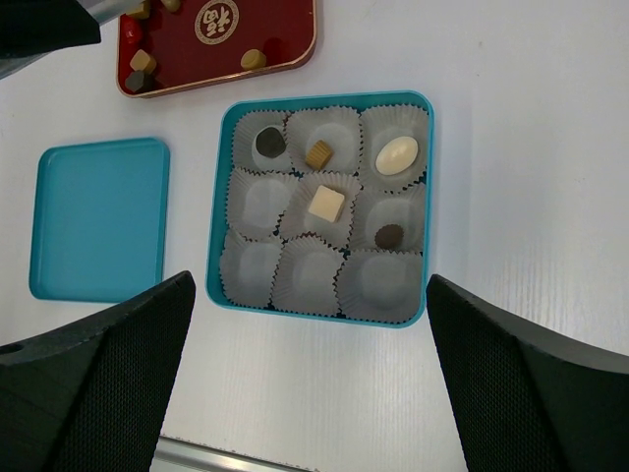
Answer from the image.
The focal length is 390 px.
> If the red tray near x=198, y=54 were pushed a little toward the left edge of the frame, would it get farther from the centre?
yes
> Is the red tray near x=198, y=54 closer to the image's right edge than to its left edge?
no
